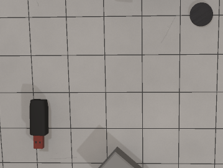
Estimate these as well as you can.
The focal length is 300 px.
- How far away does the plug at pixel (38, 121) sit from the point where this was shot (centimeters)? A rough figure will do.
- Approx. 26 centimetres
- Is distance camera to the spot at pixel (70, 63) smaller than 49 centimetres? Write 1 for yes and 0 for no.
- 1
- Find the distance between the coin at pixel (201, 14) and the camera. (Unit: centimeters) A rough figure will do.
- Approx. 25 centimetres
- distance camera the spot at pixel (214, 160)
(Unit: centimeters) A rough figure will do.
- Approx. 26 centimetres
- Need depth of the spot at pixel (160, 6) from the camera. (Unit: centimeters) A rough figure will do.
- Approx. 25 centimetres
- Depth to the spot at pixel (8, 76), please. (Unit: centimeters) A rough figure will do.
- Approx. 27 centimetres
- For this image, determine the depth of the spot at pixel (169, 122). (Unit: centimeters) A rough figure will do.
- Approx. 26 centimetres
